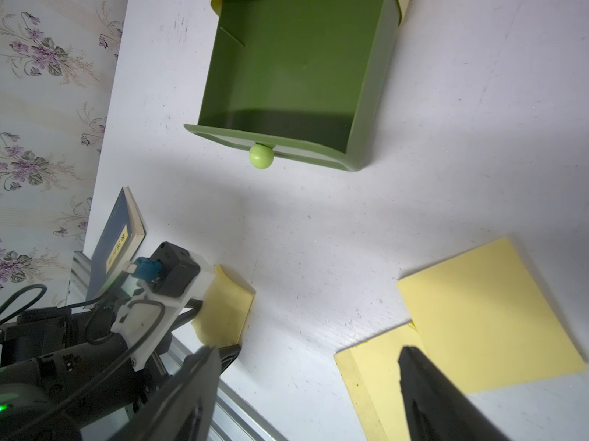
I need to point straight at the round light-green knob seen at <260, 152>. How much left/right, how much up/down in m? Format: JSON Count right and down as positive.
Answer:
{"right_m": -0.04, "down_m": -0.04}
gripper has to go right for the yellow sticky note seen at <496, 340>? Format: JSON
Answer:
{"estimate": true}
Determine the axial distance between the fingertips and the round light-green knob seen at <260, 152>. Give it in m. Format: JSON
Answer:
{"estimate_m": 0.17}
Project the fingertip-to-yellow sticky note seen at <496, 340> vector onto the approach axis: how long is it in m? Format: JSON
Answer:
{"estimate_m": 0.05}
